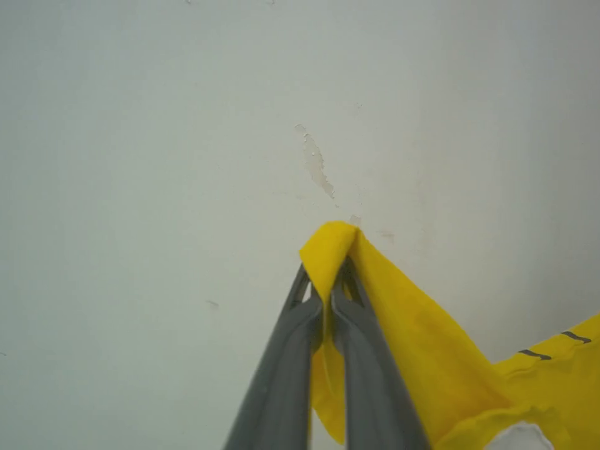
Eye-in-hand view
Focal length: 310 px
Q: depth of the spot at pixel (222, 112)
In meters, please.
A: 0.306 m
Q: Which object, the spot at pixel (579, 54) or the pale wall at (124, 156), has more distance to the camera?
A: the spot at pixel (579, 54)
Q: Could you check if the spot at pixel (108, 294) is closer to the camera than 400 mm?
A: yes
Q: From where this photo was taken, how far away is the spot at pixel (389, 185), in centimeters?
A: 35.2 cm
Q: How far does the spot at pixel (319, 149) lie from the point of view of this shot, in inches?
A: 12.9 in
